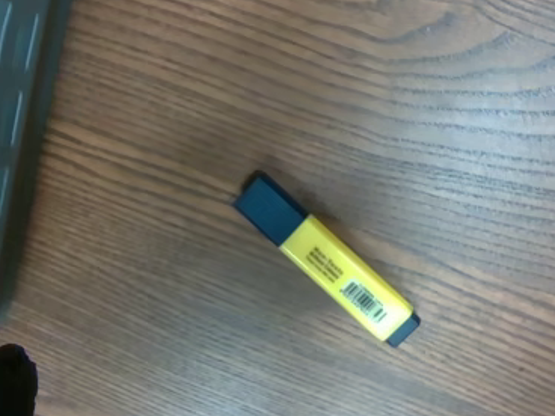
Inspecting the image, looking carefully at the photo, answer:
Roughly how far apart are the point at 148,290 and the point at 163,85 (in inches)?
4.55

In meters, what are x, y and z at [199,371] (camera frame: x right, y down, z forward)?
(-0.045, 0.095, 0.288)

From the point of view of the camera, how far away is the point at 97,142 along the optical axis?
10.84 inches

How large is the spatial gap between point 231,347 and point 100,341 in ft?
0.259

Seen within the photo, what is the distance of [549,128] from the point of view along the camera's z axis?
0.244 metres

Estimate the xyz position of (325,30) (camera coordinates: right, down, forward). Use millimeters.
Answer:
(25, -92, 251)

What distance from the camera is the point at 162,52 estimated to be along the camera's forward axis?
10.38 inches

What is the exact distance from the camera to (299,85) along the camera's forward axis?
0.843 ft

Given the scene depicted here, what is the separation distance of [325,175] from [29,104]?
0.511ft

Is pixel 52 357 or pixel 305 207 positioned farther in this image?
pixel 52 357

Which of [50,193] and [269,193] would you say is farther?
[50,193]

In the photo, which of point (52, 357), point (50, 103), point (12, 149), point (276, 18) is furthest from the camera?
point (52, 357)

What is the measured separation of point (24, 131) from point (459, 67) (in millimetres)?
225

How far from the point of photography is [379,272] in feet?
0.873

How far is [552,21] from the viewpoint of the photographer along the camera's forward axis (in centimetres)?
23.7

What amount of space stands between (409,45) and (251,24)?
0.083 metres

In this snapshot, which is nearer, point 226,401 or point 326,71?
point 326,71

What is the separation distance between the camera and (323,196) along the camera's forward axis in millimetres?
264

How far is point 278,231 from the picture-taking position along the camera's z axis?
0.252 meters

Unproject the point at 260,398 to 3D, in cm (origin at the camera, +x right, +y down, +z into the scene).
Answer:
(-1.0, 11.1, 28.6)

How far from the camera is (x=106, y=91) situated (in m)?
0.270

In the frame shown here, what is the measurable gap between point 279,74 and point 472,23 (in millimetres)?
101

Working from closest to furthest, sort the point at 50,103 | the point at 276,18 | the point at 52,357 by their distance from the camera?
the point at 276,18 → the point at 50,103 → the point at 52,357
